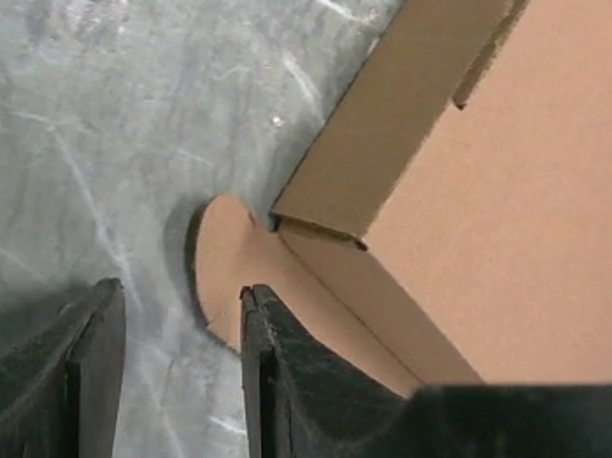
**For alignment with the plain brown cardboard paper box seen at column 505, row 207, would you move the gripper left or right? Answer in a sentence.**
With respect to the fingers, the plain brown cardboard paper box seen at column 505, row 207 is located on the right.

**Looking down the gripper's axis, how far ahead of the tips is the plain brown cardboard paper box seen at column 505, row 207? (in centimetres) Answer in a sentence.**
Depth-wise, along the approach, the plain brown cardboard paper box seen at column 505, row 207 lies in front of the fingers by 3.3 cm.

